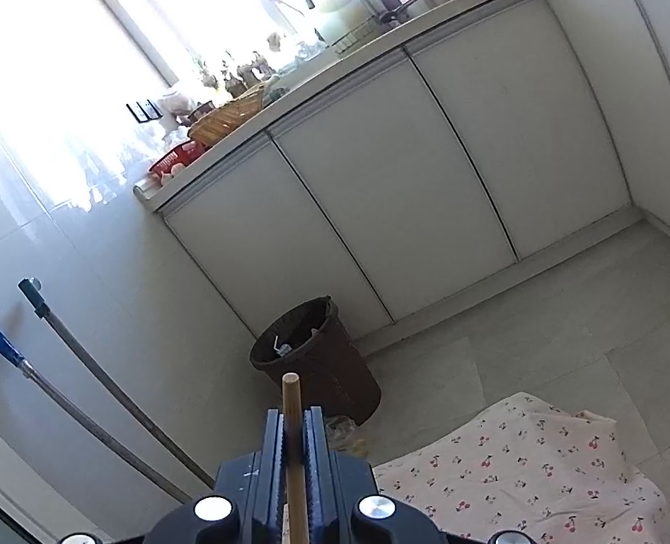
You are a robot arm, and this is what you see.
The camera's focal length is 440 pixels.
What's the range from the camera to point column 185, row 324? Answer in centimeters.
around 107.0 centimeters
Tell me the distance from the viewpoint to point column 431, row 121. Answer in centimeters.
around 101.4 centimeters
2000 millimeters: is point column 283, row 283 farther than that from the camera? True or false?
false
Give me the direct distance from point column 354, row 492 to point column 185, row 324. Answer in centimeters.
around 106.2 centimeters
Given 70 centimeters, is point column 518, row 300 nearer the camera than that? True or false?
false
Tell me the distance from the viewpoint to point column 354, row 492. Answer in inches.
around 3.3 inches
